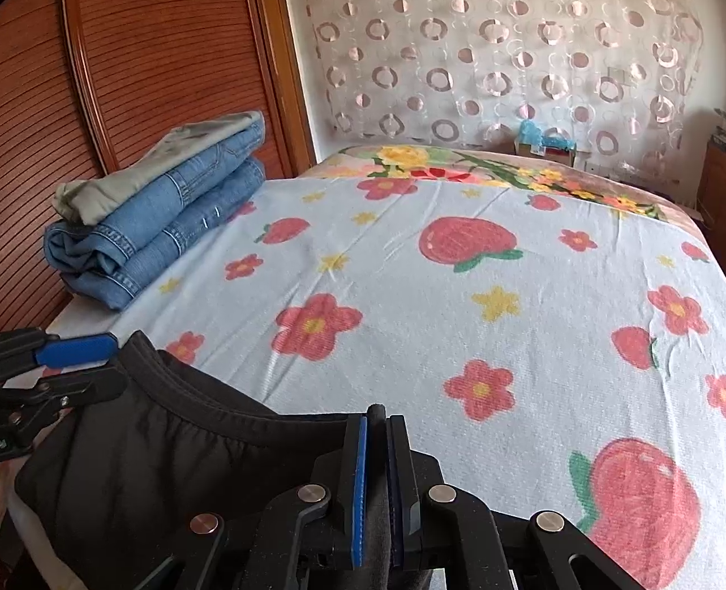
### Estimate how far from the lens pixel (x=627, y=524) is.
Depth: 9.6 centimeters.

### Which has the larger distance to the camera, pixel (x=541, y=430) or pixel (x=445, y=201)?
Pixel (x=445, y=201) is deeper.

### Compare the depth of the black pants @ (x=162, y=460) and pixel (x=546, y=62); which is closer to the camera?
Going with the black pants @ (x=162, y=460).

### From the camera, how far is pixel (x=129, y=401)?
I'd estimate 16.3 centimeters.

### Estimate the true distance between pixel (x=485, y=177) and pixel (x=627, y=524).
It comes to 112.5 centimeters.

